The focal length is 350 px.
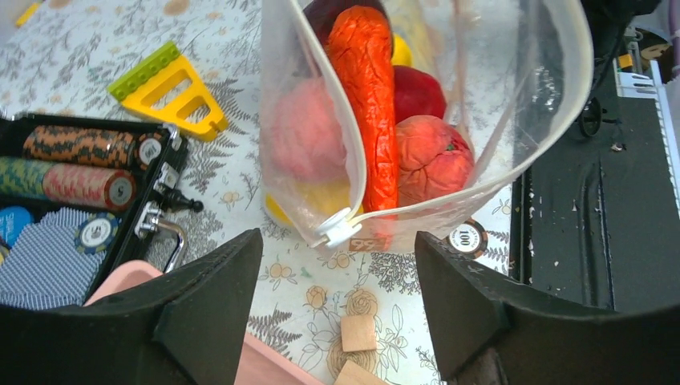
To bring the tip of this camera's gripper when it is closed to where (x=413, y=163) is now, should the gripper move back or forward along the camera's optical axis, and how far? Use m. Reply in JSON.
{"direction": "forward", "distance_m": 0.040}

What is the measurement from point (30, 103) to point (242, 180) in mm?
328

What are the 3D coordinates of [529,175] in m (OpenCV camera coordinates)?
(0.179, -0.020, 0.326)

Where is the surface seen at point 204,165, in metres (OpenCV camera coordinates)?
(-0.147, -0.033, 0.368)

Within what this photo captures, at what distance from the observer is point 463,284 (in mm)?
94

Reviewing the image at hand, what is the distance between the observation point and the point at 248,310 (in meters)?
0.133

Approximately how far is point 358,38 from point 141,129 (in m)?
0.278

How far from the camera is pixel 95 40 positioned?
0.483 meters

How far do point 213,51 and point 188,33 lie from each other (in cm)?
6.1

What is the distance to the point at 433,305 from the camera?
0.409 feet

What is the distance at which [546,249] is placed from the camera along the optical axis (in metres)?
0.294

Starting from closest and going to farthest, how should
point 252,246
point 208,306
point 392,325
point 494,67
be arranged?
point 208,306 < point 252,246 < point 392,325 < point 494,67

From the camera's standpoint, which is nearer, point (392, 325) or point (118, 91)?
point (392, 325)

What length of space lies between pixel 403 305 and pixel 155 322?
24.4 cm

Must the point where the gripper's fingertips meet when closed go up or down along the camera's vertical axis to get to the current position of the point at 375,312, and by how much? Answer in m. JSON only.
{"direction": "down", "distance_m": 0.078}

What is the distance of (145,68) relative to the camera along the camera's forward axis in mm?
406

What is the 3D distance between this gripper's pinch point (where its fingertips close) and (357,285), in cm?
15.9

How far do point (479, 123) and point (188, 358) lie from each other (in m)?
0.348

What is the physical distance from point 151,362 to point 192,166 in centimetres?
33.3

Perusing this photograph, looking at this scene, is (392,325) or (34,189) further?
(34,189)

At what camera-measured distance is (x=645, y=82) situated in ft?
1.181

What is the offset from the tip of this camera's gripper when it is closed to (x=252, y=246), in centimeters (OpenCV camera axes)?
(-3.4, 0.2, -1.0)

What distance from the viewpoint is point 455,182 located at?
18.7 cm

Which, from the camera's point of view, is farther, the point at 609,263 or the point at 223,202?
the point at 223,202

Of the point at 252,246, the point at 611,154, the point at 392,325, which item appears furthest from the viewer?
the point at 611,154

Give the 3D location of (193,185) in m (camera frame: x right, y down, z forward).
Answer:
(-0.154, -0.011, 0.358)

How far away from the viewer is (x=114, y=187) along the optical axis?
12.68 inches
